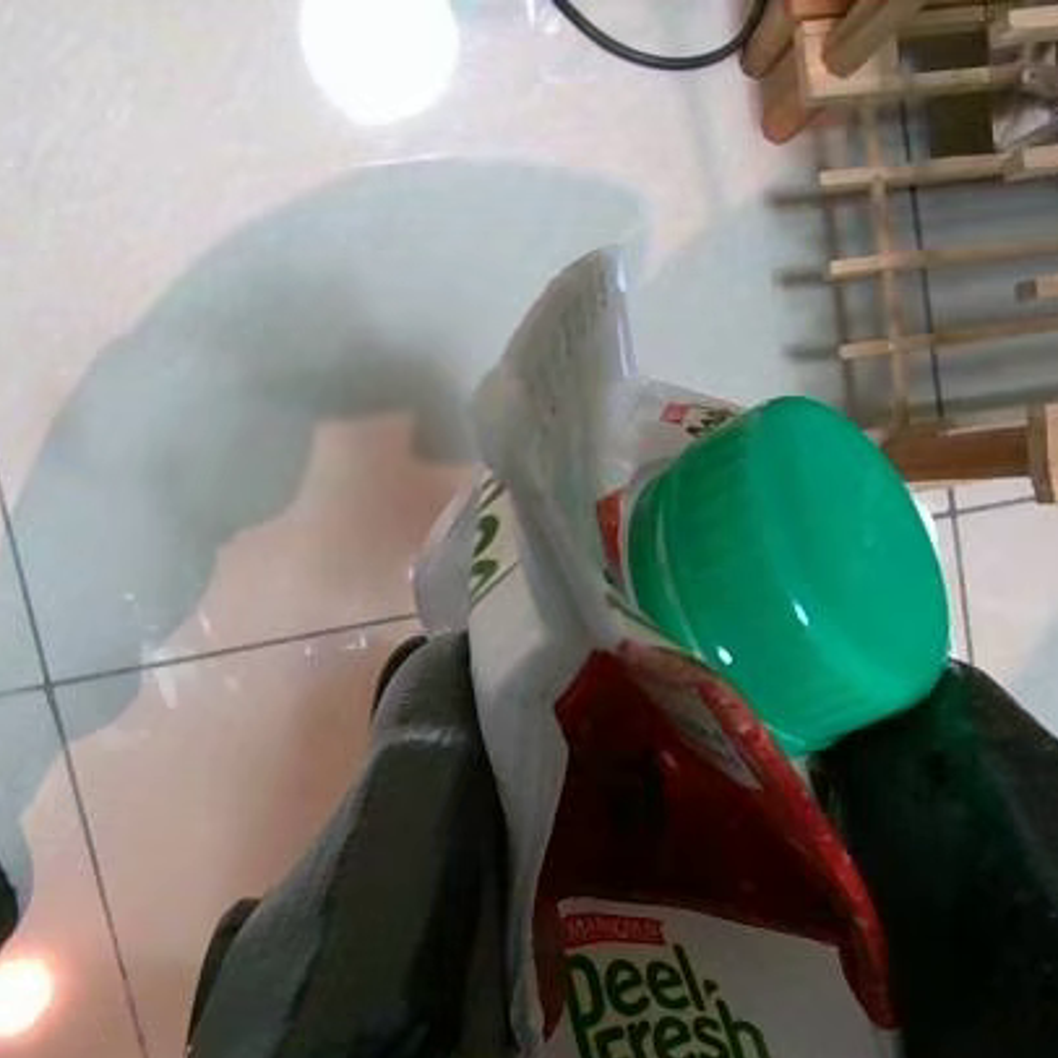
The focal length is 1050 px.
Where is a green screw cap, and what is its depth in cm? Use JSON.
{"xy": [785, 571], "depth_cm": 7.2}
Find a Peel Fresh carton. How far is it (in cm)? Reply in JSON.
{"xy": [681, 1001], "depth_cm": 9.2}
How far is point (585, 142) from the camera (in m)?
0.609
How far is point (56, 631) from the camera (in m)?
0.616
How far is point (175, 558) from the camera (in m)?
0.622
